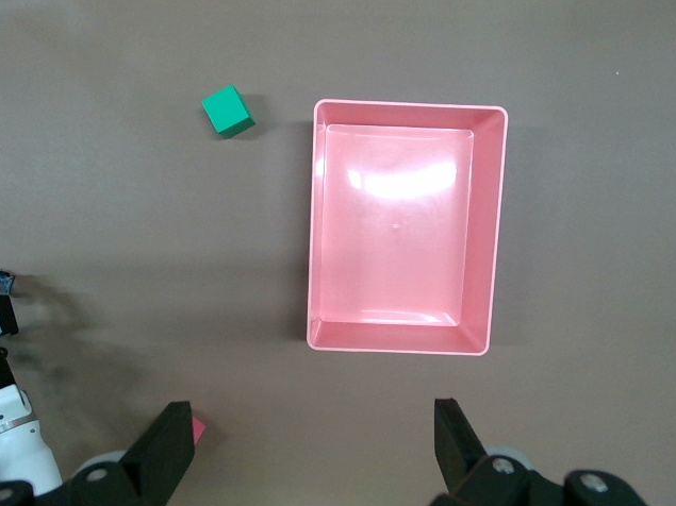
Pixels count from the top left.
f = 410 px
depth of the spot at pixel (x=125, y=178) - 620 millimeters
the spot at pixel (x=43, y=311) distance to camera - 648 millimeters
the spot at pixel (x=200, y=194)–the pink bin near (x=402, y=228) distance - 308 millimeters
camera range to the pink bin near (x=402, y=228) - 620 millimeters
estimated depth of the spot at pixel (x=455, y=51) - 588 millimeters
